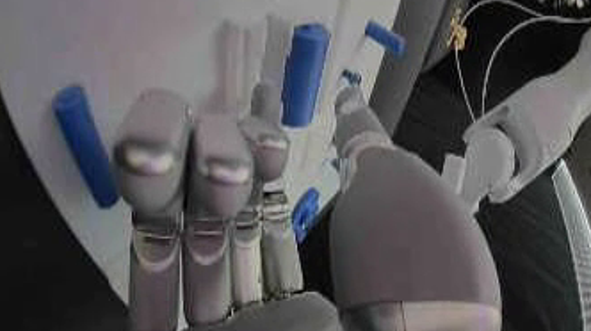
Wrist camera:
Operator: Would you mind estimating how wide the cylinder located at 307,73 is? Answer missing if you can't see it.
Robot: 2.4 cm
